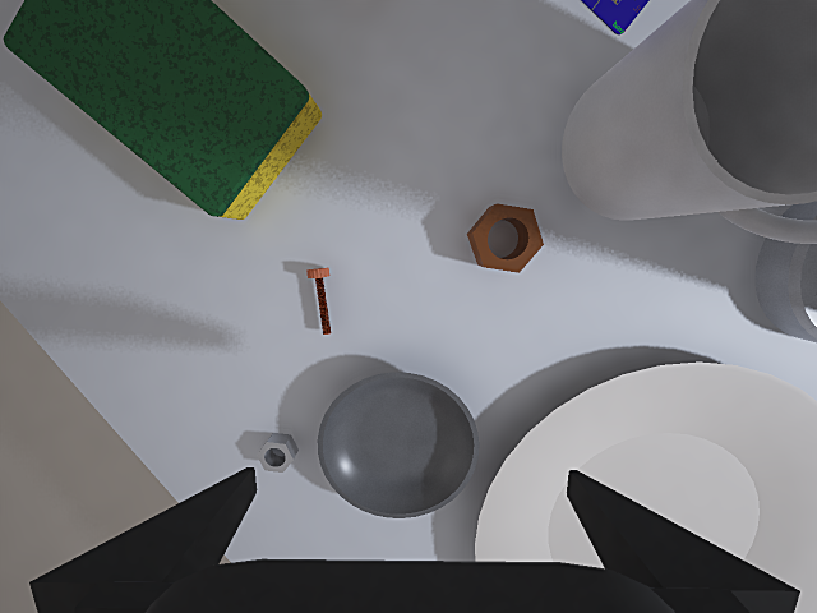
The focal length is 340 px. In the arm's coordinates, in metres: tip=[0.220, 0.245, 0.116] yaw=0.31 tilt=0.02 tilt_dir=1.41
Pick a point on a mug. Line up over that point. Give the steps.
Mug: at (738, 111)
Going straight down, the gripper lands at: (410, 382)
Gap right in the picture ≈ 0.153 m
Gap up in the picture ≈ 0.139 m
Picture right, in the arm's axes = (cos(yaw), sin(yaw)) = (cos(0.31), sin(0.31)) = (0.952, 0.305)
Picture up, in the arm's axes = (-sin(yaw), cos(yaw)) = (-0.305, 0.952)
Move = gap right · picture right + gap up · picture up = 0.153 · (0.952, 0.305) + 0.139 · (-0.305, 0.952) = (0.103, 0.179) m
Goal = tip + move = (0.220, 0.245) + (0.103, 0.179) = (0.323, 0.424) m
Distance to move = √(0.103² + 0.179²) = 0.207 m
Lined up to begin with (within 0.02 m)? 0.207 ≥ 0.02, so no
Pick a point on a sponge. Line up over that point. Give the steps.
Sponge: at (174, 91)
Going straight down, the gripper lands at: (410, 382)
Gap right in the picture ≈ -0.103 m
Gap up in the picture ≈ 0.143 m
Picture right, in the arm's axes = (cos(yaw), sin(yaw)) = (cos(0.31), sin(0.31)) = (0.952, 0.305)
Picture up, in the arm's axes = (-sin(yaw), cos(yaw)) = (-0.305, 0.952)
Move = gap right · picture right + gap up · picture up = -0.103 · (0.952, 0.305) + 0.143 · (-0.305, 0.952) = (-0.142, 0.105) m
Goal = tip + move = (0.220, 0.245) + (-0.142, 0.105) = (0.078, 0.350) m
Distance to move = √((-0.142)² + 0.105²) = 0.177 m
Lined up to begin with (within 0.02 m)? 0.177 ≥ 0.02, so no
